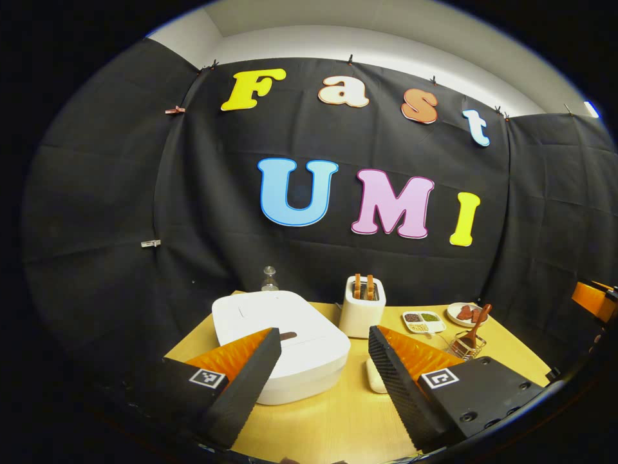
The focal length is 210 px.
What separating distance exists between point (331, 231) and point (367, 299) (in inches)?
13.28

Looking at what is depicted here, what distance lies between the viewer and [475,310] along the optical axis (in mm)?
599

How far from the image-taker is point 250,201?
2.677 feet

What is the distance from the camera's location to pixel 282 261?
2.709ft

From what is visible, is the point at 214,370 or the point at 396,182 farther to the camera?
the point at 396,182

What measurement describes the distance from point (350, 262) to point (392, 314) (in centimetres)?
29.4

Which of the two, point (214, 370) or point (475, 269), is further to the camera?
point (475, 269)

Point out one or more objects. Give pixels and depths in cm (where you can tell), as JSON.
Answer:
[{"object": "glass bottle", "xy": [269, 279]}, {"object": "wooden table", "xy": [326, 418]}, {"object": "small plate", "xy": [463, 313], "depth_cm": 60.0}, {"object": "white toaster", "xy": [362, 309], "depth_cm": 53.8}, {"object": "white rice cooker", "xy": [288, 352], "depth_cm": 27.1}]

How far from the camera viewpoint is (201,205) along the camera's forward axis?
0.808 meters

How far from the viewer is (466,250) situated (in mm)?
727

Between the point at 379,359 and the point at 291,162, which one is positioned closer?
the point at 379,359

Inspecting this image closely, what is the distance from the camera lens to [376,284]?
2.022 ft

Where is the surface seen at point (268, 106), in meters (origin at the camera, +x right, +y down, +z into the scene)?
(-0.189, -0.636, 0.744)

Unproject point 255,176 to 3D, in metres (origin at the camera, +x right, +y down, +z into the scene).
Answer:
(-0.222, -0.259, 0.806)

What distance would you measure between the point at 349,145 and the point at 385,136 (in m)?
0.167

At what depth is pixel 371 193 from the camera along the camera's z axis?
2.498 ft

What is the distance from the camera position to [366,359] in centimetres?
45.2

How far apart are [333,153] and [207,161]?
21.17 inches
